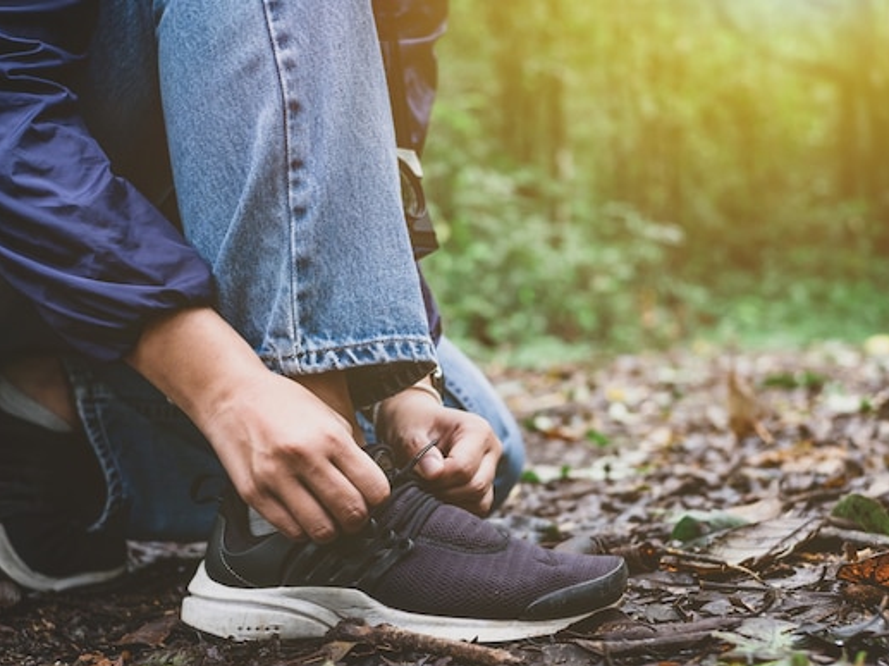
Judging true size rather than image size, which is larger, the black sneaker near (394, 579) or the twig on ground near (423, 644)?
The black sneaker is the larger one.
Sanity check: how long is the white rubber sole near (329, 611) really? A rough figure will do.
around 26 cm
Give your best guess for how wide the black sneaker near (394, 579) is. A rough figure will do.
Close to 9 cm.
